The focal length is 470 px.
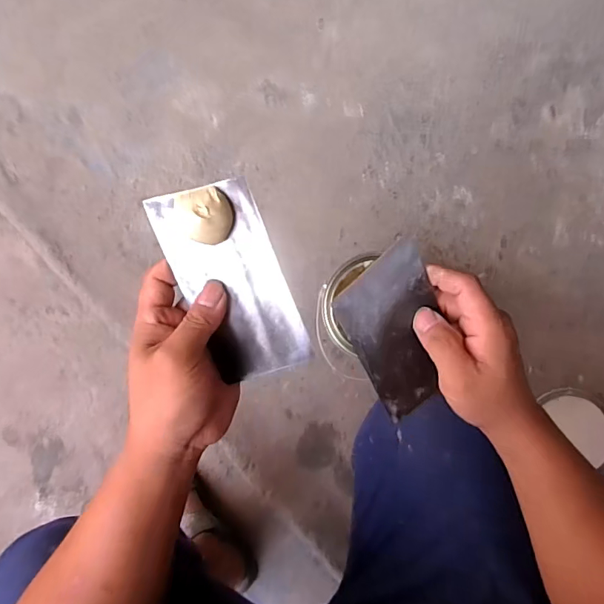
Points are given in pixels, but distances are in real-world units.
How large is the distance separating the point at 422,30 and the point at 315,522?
92.7cm

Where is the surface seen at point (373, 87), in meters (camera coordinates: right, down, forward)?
(0.136, -0.404, 0.891)

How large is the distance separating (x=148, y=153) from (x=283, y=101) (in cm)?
27.9

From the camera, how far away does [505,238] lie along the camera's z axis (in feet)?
2.706

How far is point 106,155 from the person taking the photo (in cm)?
92.6

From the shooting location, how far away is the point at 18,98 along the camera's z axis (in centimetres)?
96.3

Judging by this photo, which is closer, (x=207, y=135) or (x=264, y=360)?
(x=264, y=360)

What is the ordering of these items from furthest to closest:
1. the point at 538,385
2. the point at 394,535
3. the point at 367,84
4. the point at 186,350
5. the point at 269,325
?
the point at 367,84 > the point at 538,385 > the point at 394,535 > the point at 269,325 > the point at 186,350

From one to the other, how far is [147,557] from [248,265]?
0.680 ft

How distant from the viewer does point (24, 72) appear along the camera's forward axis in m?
0.978

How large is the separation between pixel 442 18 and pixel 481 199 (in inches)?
14.55

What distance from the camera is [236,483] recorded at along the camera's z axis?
0.808 metres

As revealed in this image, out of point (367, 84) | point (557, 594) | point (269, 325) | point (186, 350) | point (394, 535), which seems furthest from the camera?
point (367, 84)

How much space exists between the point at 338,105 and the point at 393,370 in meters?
0.677

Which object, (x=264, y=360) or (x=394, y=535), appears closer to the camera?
(x=264, y=360)

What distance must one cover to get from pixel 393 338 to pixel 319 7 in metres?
0.844

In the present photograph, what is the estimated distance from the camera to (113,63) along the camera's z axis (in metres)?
0.966

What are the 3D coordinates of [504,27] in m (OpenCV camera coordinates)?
(0.382, -0.518, 0.891)

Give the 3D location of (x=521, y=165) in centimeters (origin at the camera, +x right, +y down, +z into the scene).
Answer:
(39.3, -24.4, 84.0)

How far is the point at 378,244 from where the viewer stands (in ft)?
2.747

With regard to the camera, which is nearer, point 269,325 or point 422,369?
point 269,325

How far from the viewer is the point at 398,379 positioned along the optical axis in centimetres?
35.5

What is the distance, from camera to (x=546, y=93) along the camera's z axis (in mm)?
873
